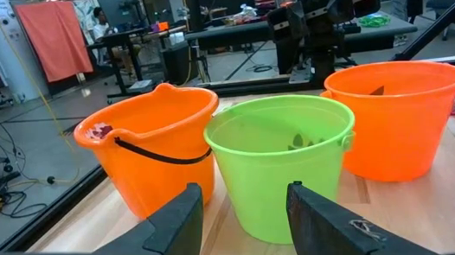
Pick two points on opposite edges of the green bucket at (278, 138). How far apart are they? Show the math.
Real size ≈ 12.5 cm
Edge pixels: (227, 188), (353, 136)
Apparent size = √((353 - 227)² + (188 - 136)²) = 136 px
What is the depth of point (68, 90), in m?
5.256
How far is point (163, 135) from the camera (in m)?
0.264
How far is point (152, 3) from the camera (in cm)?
412.2
